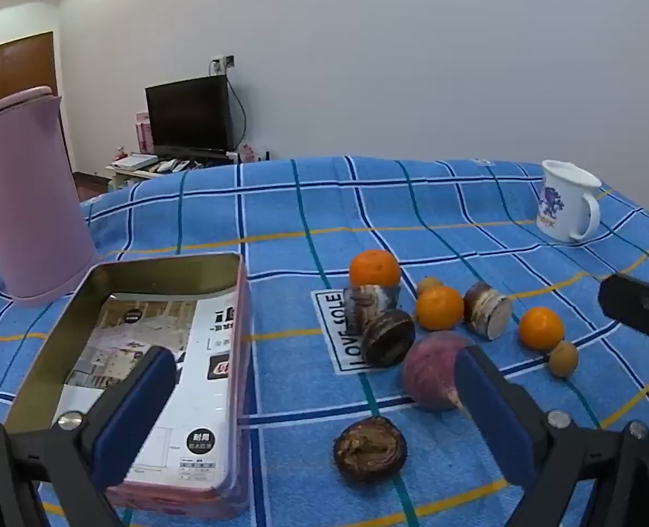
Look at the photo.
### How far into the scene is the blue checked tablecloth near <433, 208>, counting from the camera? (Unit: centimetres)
44.7

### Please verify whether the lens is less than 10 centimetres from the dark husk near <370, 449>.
No.

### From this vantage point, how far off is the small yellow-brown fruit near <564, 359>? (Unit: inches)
7.9

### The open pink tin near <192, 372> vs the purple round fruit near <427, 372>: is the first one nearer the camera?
No.

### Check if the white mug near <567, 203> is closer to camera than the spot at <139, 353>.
No.

